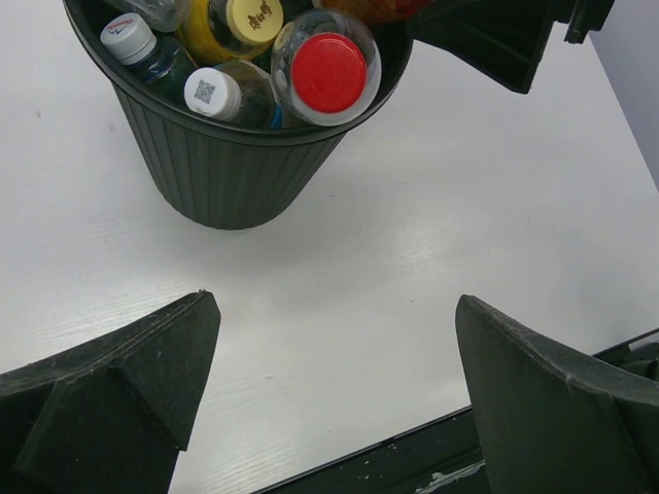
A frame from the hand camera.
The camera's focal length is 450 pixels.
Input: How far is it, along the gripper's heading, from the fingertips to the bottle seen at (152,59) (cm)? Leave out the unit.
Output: 21.2
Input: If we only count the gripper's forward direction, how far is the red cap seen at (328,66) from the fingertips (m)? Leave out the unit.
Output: 0.093
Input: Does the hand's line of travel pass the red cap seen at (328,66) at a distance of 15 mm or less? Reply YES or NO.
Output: NO
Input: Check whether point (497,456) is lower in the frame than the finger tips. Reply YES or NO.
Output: YES
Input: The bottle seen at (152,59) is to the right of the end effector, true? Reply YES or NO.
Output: NO
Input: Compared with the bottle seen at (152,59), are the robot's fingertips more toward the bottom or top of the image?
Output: bottom
